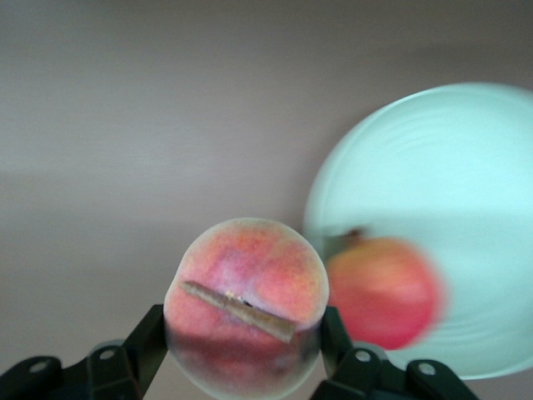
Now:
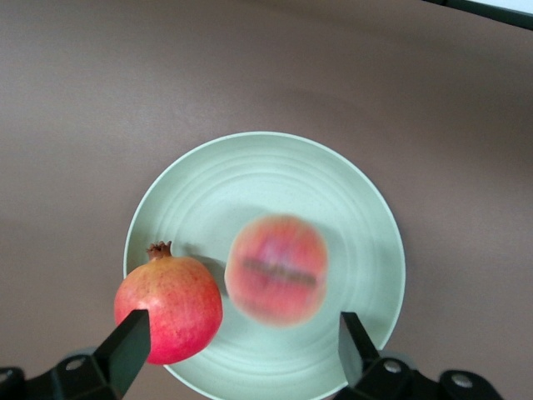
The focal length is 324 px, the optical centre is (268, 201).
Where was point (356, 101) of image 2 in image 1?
[497, 41]
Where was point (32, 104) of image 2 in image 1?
[166, 134]
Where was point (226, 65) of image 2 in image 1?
[354, 42]
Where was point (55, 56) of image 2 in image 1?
[178, 80]
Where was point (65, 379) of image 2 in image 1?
on the gripper
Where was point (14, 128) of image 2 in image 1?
[153, 163]
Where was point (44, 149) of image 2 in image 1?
[188, 175]
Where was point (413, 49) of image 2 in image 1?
out of view
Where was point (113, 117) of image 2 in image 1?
[252, 124]
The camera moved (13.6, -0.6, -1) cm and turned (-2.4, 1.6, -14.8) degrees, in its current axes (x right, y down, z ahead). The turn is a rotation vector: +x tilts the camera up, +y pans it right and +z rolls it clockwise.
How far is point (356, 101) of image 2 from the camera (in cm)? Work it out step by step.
Match in image 1: (497, 41)
Lens distortion: small
Without the rotation = (497, 41) rotated by (2.4, -1.6, 14.8) degrees = (522, 91)
Disparity in x = 522 - 356 = 166 px
Pixels from centre = 522 - 268 = 254 px
Depth = (focal length * move right - pixels from centre * move ahead) / disparity = (324 * 13.6 - 254 * (-1)) / 166 = (4406.4 - (-254)) / 166 = 4660.4 / 166 = 28.1 cm
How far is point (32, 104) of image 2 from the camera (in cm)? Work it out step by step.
Match in image 1: (166, 134)
Lens distortion: small
Without the rotation = (166, 134) rotated by (2.4, -1.6, 14.8) degrees = (178, 94)
Disparity in x = 178 - 32 = 146 px
Pixels from centre = 178 - 268 = -90 px
Depth = (focal length * move right - pixels from centre * move ahead) / disparity = (324 * 13.6 - (-90) * (-1)) / 146 = (4406.4 - 90) / 146 = 4316.4 / 146 = 29.6 cm
